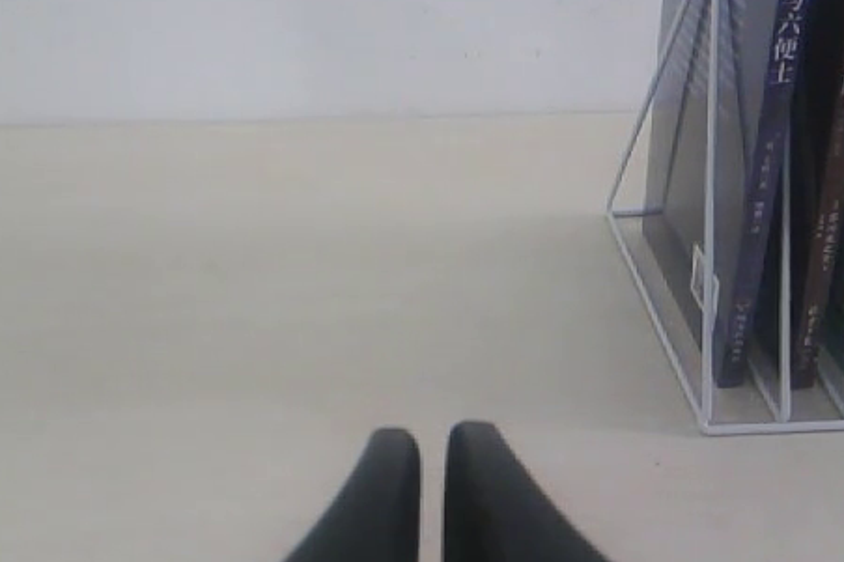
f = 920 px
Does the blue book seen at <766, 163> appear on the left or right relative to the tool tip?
right

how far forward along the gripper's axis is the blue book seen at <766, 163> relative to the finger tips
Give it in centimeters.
26.8

